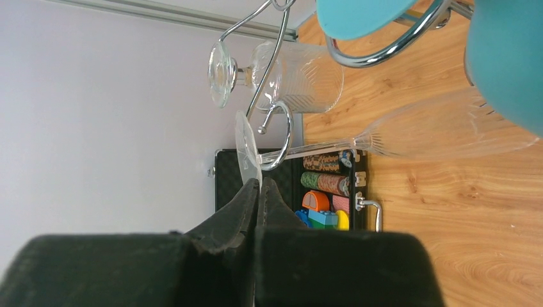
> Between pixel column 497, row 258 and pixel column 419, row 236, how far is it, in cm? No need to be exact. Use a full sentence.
The segment joining pixel column 419, row 236 and pixel column 497, row 258 has a length of 11 cm.
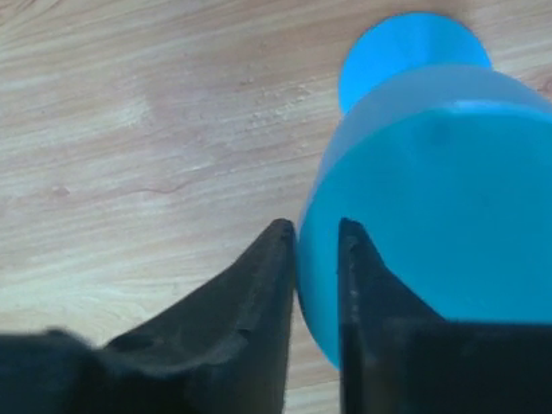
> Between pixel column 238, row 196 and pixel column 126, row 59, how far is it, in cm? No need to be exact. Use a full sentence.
The segment joining pixel column 126, row 59 and pixel column 238, row 196 has a length of 9 cm.
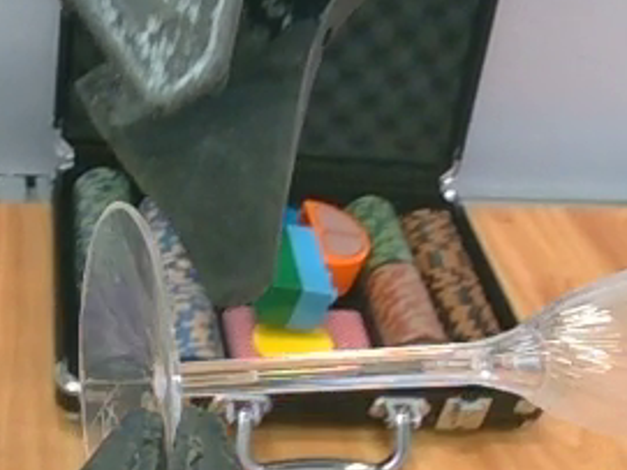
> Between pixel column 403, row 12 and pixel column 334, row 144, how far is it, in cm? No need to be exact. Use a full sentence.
The segment joining pixel column 334, row 144 and pixel column 403, row 12 has a length of 10 cm.
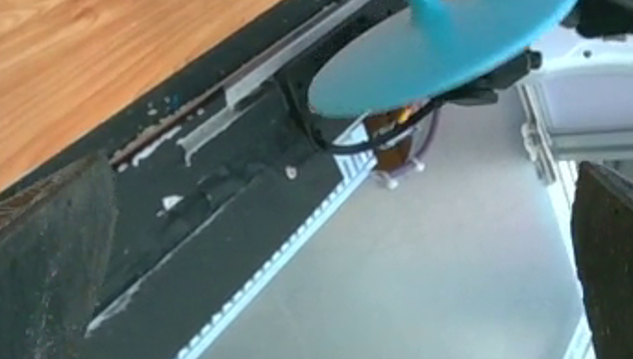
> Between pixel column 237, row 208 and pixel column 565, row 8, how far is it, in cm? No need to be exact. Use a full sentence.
The segment joining pixel column 565, row 8 and pixel column 237, row 208 has a length of 38 cm.
